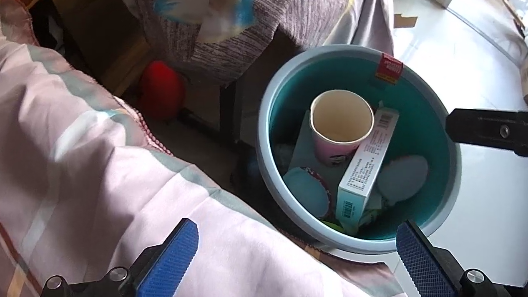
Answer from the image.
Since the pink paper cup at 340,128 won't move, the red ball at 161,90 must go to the right in the image to meet it.
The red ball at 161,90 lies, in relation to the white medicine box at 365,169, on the left side of it in the image.
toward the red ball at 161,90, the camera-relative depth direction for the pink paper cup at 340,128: farther
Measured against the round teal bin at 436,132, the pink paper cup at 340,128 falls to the left in the image.
